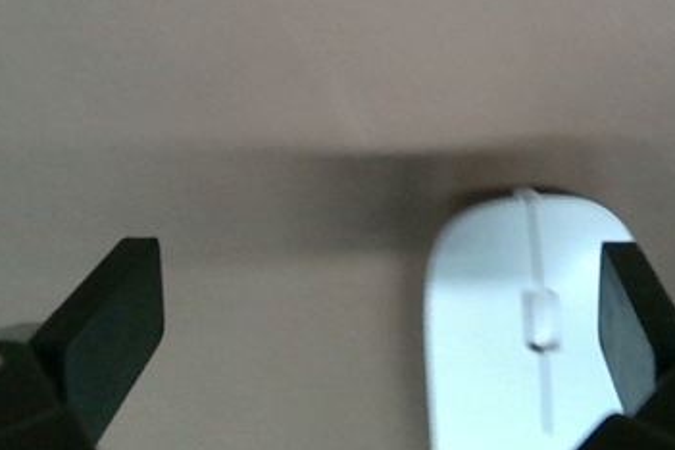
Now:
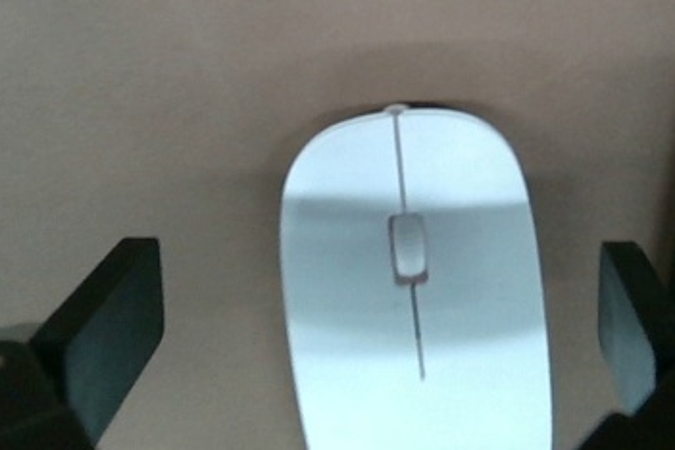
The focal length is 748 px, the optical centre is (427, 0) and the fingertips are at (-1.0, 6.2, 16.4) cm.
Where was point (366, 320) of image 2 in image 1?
[502, 381]
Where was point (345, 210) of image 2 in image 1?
[484, 284]
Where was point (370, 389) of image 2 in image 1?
[502, 441]
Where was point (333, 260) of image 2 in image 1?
[473, 328]
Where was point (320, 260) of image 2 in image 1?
[461, 328]
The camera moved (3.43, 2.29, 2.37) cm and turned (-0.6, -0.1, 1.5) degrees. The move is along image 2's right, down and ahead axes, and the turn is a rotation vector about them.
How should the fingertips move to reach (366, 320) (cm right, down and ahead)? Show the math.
Match in image 1: (502, 381)
Lens distortion: small
Without the rotation = (502, 381) rotated by (0.6, 0.1, -1.5) degrees = (513, 369)
Disparity in x = 513 - 366 = 147 px
Pixels from centre = 513 - 427 = 86 px
Depth = (focal length · move right - pixels from centre · move ahead) / disparity = (748 · 3.43 - 86 · 2.37) / 147 = (2565.64 - 203.82) / 147 = 2361.82 / 147 = 16.1 cm
Right of the camera = (x - centre x) · depth / focal length = (366 - 427) · 16.1 / 748 = -1.3 cm
Down from the camera = (y - centre y) · depth / focal length = (320 - 0) · 16.1 / 748 = 6.9 cm
Offset = (right, down, depth) - fingertips = (-1.3, 6.9, 16.1) - (-1.0, 6.2, 16.4) = (-0.3, 0.7, -0.3) cm
Would the fingertips close on that exact spot? yes
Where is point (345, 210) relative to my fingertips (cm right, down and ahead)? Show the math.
Match in image 1: (484, 284)
Lens distortion: small
Without the rotation = (484, 284) rotated by (0.6, 0.1, -1.5) degrees = (492, 274)
Disparity in x = 492 - 345 = 147 px
Pixels from centre = 492 - 427 = 65 px
Depth = (focal length · move right - pixels from centre · move ahead) / disparity = (748 · 3.43 - 65 · 2.37) / 147 = (2565.64 - 154.05) / 147 = 2411.59 / 147 = 16.4 cm
Right of the camera = (x - centre x) · depth / focal length = (345 - 427) · 16.4 / 748 = -1.8 cm
Down from the camera = (y - centre y) · depth / focal length = (210 - 0) · 16.4 / 748 = 4.6 cm
Offset = (right, down, depth) - fingertips = (-1.8, 4.6, 16.4) - (-1.0, 6.2, 16.4) = (-0.8, -1.6, 0.0) cm
Would the fingertips close on that exact spot? maybe
